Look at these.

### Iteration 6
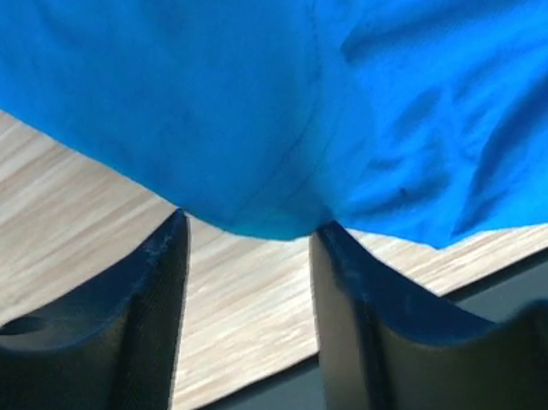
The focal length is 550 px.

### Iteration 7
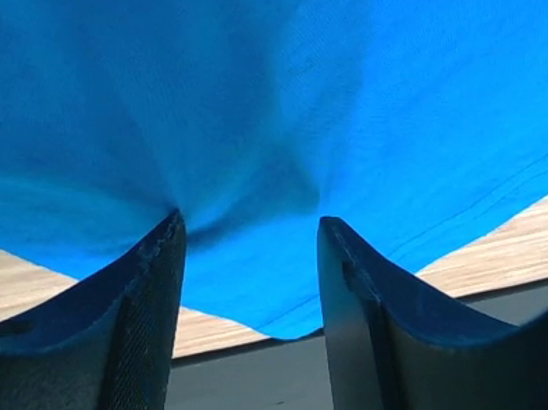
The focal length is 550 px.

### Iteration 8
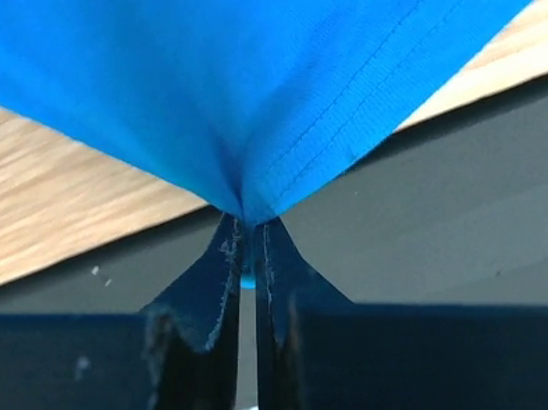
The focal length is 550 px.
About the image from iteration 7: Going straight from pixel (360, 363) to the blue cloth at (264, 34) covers 0.065 m.
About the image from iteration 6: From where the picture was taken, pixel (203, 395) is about 0.233 m away.
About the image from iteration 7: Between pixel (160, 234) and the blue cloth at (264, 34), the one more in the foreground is the blue cloth at (264, 34).
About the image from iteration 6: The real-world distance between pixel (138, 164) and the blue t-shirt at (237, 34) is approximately 0.043 m.
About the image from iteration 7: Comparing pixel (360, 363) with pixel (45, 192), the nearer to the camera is pixel (360, 363).
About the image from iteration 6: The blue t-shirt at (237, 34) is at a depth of 0.120 m.
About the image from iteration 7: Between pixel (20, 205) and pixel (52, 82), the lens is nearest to pixel (52, 82).
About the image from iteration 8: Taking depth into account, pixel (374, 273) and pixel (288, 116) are 0.070 m apart.
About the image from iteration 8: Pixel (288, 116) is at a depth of 0.131 m.
